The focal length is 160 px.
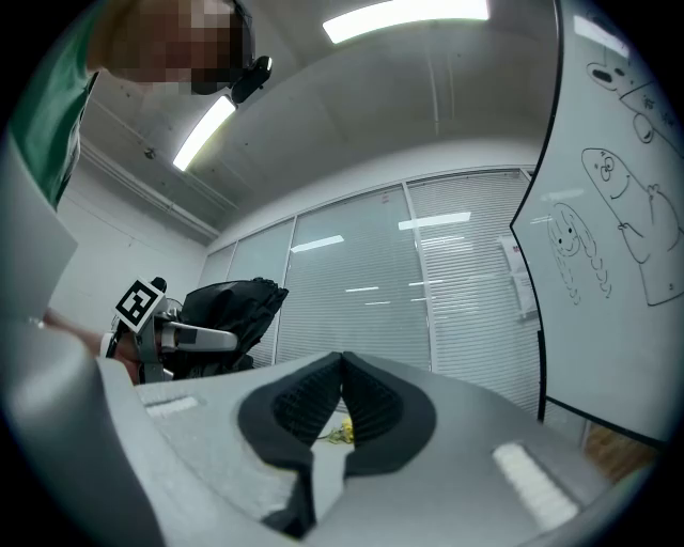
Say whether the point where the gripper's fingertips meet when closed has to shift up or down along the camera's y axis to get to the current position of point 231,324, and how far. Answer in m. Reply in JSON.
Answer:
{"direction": "down", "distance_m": 0.022}

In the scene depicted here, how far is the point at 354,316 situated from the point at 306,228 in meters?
1.001

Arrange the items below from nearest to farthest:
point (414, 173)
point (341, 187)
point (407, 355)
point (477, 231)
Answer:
point (407, 355) < point (477, 231) < point (414, 173) < point (341, 187)

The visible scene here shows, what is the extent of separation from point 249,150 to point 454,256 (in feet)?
10.513

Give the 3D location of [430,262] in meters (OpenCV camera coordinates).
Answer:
(0.555, -0.053, 0.947)

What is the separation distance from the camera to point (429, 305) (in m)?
0.854

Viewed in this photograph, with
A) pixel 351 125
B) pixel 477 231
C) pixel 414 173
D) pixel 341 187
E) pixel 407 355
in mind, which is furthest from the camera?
pixel 351 125

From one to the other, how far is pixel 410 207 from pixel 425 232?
0.837 feet

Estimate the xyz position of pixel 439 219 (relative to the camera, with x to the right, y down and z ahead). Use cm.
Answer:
(69.6, -36.7, 102.4)

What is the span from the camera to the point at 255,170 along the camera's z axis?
2.432 meters

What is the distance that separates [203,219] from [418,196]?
4102mm

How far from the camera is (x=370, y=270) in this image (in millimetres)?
1094

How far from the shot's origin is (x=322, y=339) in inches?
41.14

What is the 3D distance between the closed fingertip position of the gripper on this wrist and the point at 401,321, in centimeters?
89.1

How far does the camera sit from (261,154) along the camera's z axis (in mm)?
2183

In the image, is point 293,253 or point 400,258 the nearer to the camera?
point 400,258

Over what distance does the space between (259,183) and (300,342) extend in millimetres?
2999

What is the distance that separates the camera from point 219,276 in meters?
2.046

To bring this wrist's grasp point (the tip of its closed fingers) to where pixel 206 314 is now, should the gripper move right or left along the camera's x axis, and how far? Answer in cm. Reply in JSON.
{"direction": "left", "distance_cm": 18.3}

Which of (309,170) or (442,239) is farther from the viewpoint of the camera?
(309,170)

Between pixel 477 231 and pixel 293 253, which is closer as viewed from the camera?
pixel 477 231

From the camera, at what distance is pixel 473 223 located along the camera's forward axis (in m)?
0.906

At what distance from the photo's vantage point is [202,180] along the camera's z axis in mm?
2471

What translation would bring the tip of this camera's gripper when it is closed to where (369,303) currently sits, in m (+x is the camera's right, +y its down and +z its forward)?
(0.177, 0.160, 0.902)

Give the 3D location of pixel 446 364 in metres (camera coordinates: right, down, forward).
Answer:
(0.551, 0.501, 0.698)

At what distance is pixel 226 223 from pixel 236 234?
877mm

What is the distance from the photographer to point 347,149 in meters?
1.897
